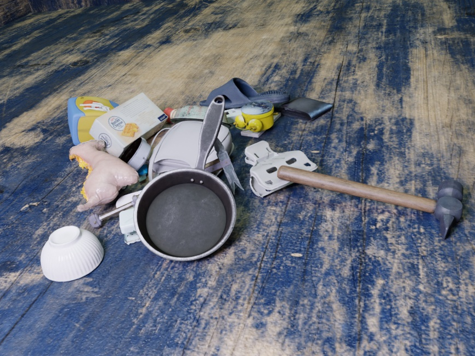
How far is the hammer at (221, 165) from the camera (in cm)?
103.2
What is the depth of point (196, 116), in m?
1.27
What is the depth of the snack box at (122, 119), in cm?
132.2
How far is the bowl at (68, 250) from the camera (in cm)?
93.6
